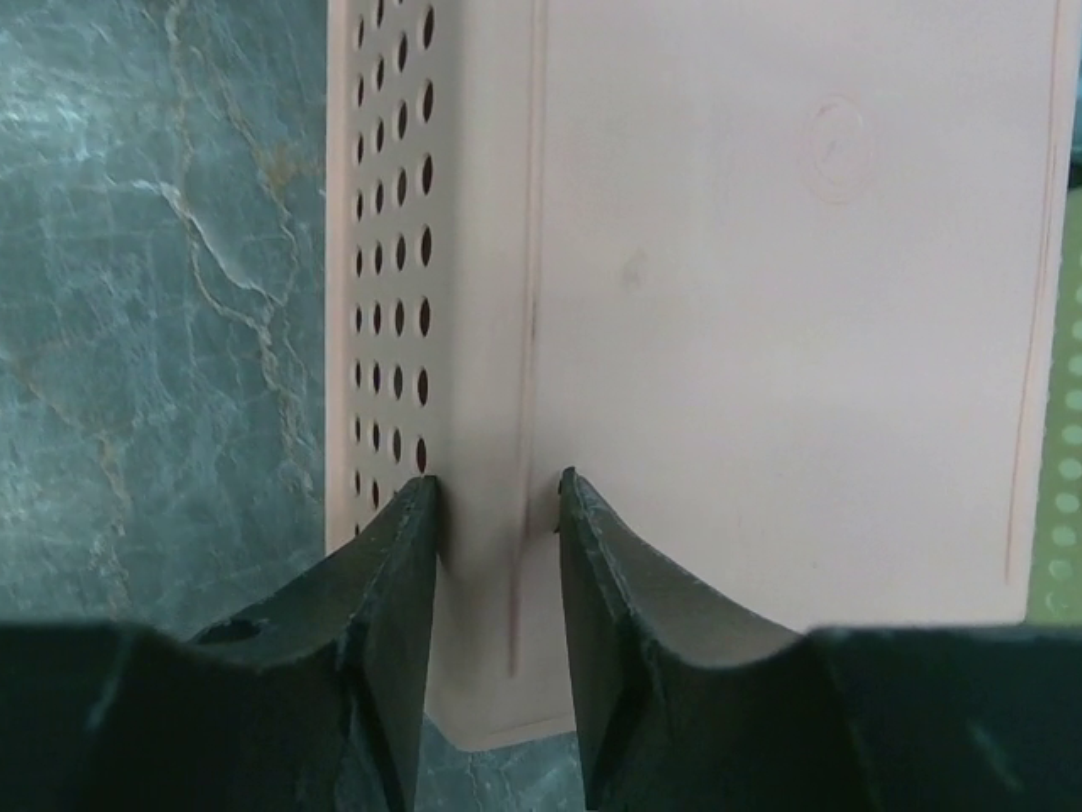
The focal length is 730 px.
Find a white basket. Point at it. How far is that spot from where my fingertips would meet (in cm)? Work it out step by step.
Where the fingertips would meet: at (497, 491), depth ~ 15.0 cm
White basket: at (721, 288), depth ~ 16.0 cm
Ahead = object depth - fingertip depth = 16.0 - 15.0 = 1.0 cm
Right of the fingertips ~ 4.9 cm
Down from the fingertips ~ -4.3 cm
Straight-line distance = sqrt(ahead**2 + right**2 + down**2) = sqrt(1.0**2 + 4.9**2 + (-4.3)**2) = 6.6 cm
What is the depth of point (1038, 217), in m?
0.20
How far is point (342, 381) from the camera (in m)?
0.20
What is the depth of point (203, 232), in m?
0.19
